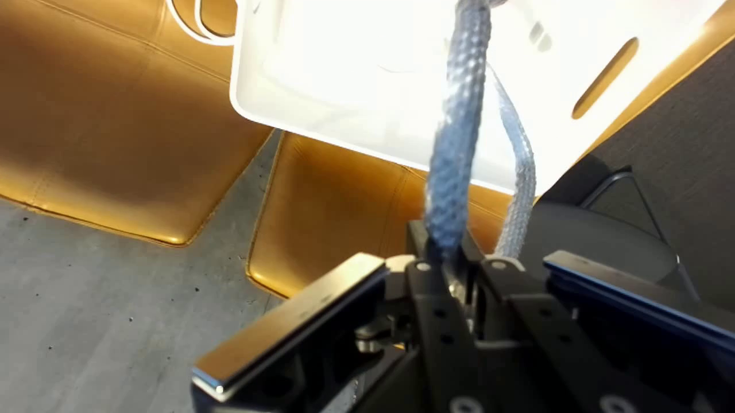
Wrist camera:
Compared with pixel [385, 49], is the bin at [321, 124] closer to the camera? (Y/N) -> Y
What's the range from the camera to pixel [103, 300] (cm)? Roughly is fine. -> 53
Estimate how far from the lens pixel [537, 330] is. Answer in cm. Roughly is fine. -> 9
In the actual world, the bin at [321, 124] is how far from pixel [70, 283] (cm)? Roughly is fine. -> 37
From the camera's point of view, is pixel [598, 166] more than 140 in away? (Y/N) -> N
